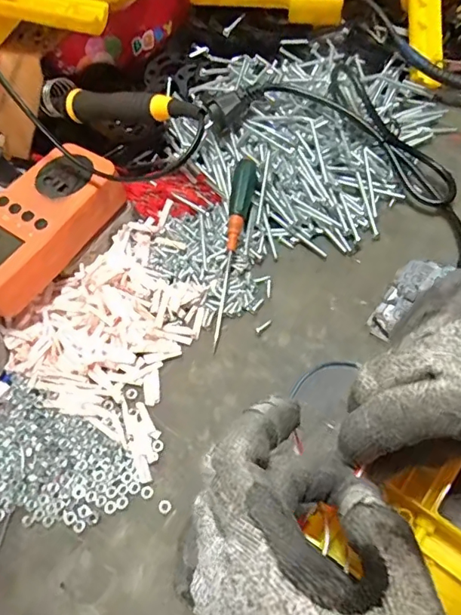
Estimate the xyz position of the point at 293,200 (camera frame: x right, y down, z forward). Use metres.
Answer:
(0.047, -0.081, 0.372)

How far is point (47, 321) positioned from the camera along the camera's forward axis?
13.59 inches

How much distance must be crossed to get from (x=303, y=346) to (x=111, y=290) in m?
0.14

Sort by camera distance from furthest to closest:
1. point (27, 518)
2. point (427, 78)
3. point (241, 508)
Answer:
point (427, 78) → point (27, 518) → point (241, 508)

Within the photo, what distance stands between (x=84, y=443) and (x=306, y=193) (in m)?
0.23

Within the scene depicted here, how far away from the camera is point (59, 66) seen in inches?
16.76

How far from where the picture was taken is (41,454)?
0.30 meters

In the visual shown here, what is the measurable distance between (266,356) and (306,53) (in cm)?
29.6

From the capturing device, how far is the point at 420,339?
0.662ft

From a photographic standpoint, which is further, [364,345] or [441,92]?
[441,92]

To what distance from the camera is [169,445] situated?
302mm

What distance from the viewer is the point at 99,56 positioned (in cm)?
43.9

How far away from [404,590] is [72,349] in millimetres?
246

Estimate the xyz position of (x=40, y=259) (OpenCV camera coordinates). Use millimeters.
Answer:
(-124, -32, 321)

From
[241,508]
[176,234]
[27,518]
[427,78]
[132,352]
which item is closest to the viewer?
[241,508]

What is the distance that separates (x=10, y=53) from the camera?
38.9cm

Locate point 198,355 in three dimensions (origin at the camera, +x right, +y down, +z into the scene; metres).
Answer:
(-0.022, 0.032, 0.332)

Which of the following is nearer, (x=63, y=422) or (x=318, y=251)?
(x=63, y=422)

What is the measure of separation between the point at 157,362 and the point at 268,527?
17.8 centimetres

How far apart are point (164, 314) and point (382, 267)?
158mm

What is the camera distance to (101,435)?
1.002 ft

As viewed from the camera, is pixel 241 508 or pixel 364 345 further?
pixel 364 345

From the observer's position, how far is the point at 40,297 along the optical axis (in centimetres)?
35.3
